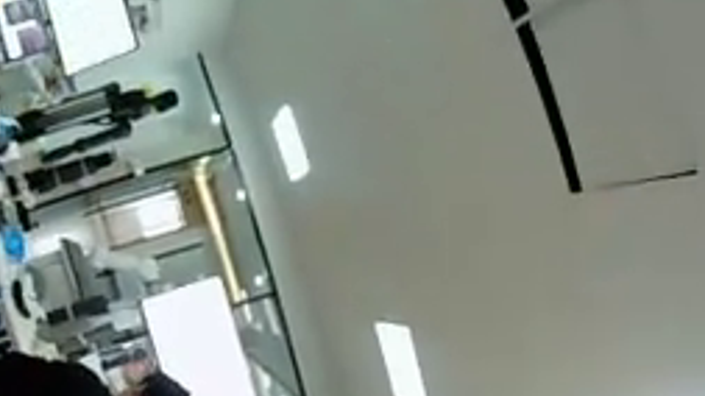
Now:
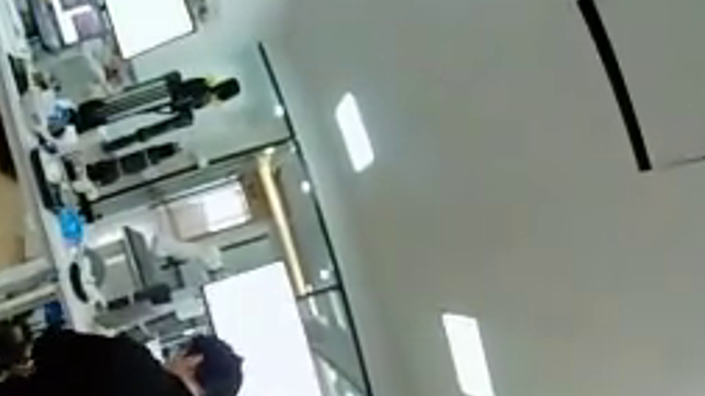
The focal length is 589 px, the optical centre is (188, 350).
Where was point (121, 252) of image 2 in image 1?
[58, 262]
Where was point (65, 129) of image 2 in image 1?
[8, 145]
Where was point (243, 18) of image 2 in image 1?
[184, 29]
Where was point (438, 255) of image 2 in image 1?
[372, 265]
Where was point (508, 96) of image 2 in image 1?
[444, 115]
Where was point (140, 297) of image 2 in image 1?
[78, 309]
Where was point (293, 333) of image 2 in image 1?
[229, 343]
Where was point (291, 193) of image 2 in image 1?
[226, 201]
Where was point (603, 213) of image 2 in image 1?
[534, 230]
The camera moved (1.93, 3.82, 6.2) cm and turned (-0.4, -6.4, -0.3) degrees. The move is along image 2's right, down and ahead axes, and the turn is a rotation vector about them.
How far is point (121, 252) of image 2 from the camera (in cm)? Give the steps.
In image 1: (58, 262)
Lens distortion: small
Corrected for the turn = (58, 262) rotated by (0.4, 6.4, 0.3) degrees = (126, 259)
Parallax in y = 259 - 252 = 7 px, too small to triangulate
Depth ~ 351.4 cm
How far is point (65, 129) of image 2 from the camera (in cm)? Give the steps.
In image 1: (8, 145)
Lens distortion: too large to triangulate
Depth ~ 210.2 cm
